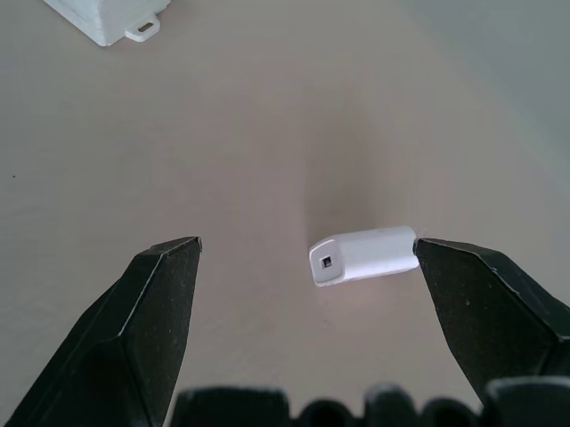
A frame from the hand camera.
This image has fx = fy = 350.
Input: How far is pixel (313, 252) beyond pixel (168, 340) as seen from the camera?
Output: 0.123 metres.
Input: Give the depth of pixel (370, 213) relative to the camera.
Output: 0.227 metres.
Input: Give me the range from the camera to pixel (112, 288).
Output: 0.070 metres.
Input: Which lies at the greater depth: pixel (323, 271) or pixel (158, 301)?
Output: Pixel (323, 271).
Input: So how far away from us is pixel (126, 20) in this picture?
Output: 0.205 metres.
